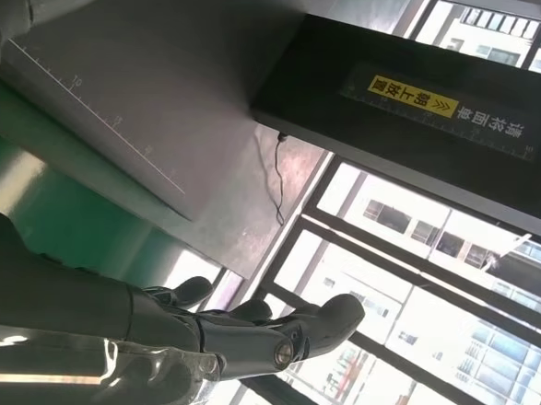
Question: what is distance of the black post seen at 458,139 to the camera
[cm]
Answer: Roughly 38.6cm.

Question: So how far is the black post seen at 458,139 from point 511,150 in cm?
Answer: Roughly 4.6cm.

Question: Tell me which of point 461,180 and point 387,56 sits nearer to the lens.
Answer: Point 461,180.

Question: Does point 511,150 fall at a range of less than 50cm from the camera? Return a boolean.
Answer: True

